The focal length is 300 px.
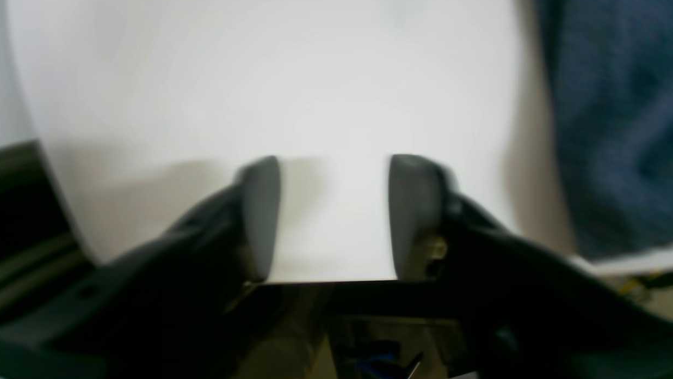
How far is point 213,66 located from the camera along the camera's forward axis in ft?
0.52

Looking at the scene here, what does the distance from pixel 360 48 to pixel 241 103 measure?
0.233 ft

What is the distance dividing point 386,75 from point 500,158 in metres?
0.07

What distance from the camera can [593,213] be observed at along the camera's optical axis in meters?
0.13

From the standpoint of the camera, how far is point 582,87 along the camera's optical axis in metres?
0.12

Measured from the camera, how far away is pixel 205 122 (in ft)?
0.57

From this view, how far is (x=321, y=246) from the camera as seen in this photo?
0.606 feet

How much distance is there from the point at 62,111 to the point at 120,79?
5.2 cm

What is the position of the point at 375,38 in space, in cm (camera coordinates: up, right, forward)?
(6.9, 1.8, 13.6)

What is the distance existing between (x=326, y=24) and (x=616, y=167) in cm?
14.4

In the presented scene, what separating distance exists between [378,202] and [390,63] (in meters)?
0.07

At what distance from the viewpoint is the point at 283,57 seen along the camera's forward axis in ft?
0.49

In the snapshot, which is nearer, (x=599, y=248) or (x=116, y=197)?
(x=599, y=248)

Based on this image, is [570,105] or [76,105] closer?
[570,105]

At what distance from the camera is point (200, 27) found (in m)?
0.15

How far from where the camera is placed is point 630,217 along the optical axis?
12.7cm

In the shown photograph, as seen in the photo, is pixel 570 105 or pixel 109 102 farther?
pixel 109 102

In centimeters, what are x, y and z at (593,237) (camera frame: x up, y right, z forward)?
(-2.3, 12.4, 13.9)

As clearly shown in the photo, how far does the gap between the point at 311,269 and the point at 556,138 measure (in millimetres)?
151

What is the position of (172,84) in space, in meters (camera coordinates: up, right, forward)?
(0.059, -0.092, 0.168)

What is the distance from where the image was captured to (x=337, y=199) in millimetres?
171
